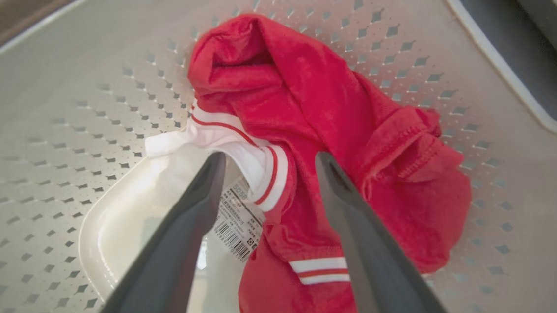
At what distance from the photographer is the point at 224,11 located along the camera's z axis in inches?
5.22

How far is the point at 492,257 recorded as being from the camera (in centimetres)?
13.0

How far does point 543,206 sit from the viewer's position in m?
0.116

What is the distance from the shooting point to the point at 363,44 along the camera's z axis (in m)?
0.157

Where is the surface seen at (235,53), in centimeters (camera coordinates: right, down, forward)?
(-2.8, -6.7, 15.1)

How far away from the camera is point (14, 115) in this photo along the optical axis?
0.323 ft

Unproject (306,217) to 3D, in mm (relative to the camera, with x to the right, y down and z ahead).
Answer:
(18, 39, 156)

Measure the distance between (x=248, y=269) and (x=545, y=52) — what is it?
40.7 cm

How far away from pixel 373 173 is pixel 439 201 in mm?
46

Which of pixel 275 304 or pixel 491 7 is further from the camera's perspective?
pixel 491 7

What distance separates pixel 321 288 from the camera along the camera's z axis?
0.484 ft

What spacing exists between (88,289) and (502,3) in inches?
19.95

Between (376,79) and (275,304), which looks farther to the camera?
(376,79)

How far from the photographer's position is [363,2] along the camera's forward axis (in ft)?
0.441

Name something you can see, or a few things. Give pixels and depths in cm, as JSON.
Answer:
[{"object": "clothing", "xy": [318, 119], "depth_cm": 15.9}, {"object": "barcode tag", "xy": [237, 218], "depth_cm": 21.0}]

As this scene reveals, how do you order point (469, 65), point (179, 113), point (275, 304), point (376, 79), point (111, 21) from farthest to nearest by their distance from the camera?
point (179, 113), point (376, 79), point (275, 304), point (469, 65), point (111, 21)

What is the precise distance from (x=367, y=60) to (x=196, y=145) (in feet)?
0.468

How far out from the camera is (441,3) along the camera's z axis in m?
0.111
